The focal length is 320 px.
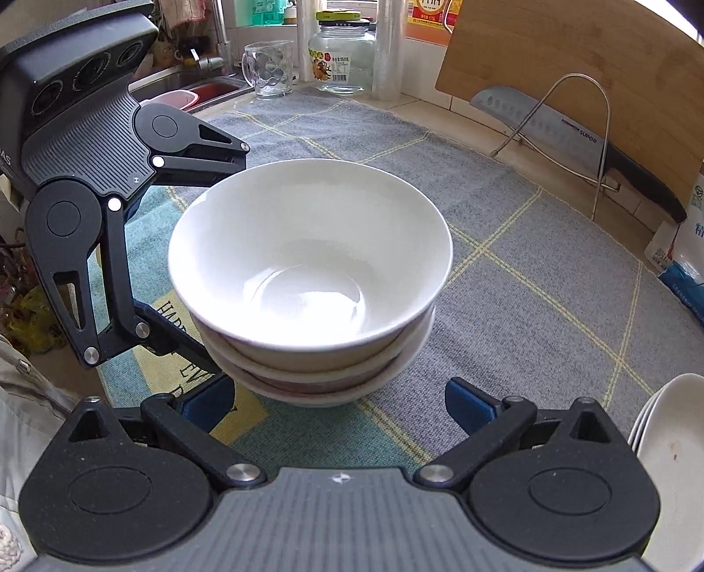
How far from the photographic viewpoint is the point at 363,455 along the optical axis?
0.513 ft

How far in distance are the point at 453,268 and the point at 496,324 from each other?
54mm

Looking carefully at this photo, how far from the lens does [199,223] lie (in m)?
0.123

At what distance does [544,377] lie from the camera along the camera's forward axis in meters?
0.179

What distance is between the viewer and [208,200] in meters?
0.127

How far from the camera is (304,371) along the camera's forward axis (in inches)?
3.91

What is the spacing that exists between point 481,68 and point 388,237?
341mm

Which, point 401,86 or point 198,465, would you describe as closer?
point 198,465

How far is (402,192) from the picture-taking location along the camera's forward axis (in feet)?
0.452

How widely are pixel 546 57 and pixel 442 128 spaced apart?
0.185 m

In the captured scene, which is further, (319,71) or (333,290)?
(319,71)

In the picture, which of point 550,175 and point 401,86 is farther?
point 401,86

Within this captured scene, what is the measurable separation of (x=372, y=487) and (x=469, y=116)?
532mm

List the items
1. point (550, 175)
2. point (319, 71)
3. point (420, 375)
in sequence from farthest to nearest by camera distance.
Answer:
point (319, 71) → point (550, 175) → point (420, 375)

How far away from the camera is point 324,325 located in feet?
0.465

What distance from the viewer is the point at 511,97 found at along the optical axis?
0.294m

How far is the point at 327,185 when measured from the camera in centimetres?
15.1

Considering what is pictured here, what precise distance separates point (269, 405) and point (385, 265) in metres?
0.098

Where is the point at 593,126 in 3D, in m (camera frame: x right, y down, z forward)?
(0.283, -0.197, 0.245)

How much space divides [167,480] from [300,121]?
43.3 cm

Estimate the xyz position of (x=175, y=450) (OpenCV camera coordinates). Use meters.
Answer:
(-0.041, 0.037, 0.067)

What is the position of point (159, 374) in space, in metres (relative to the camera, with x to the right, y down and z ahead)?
(-0.112, 0.045, 0.179)

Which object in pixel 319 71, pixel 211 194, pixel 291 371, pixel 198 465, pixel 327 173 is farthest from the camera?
pixel 319 71
